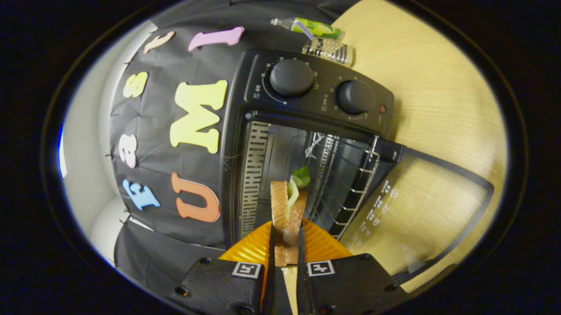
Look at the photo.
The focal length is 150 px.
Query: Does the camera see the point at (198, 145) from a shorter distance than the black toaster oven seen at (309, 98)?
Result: no
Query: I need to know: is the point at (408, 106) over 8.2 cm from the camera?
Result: yes
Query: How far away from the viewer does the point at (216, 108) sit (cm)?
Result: around 56.8 cm
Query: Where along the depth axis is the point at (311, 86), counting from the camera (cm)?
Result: around 11.2 cm
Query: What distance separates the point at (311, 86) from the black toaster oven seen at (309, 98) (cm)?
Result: around 1.2 cm
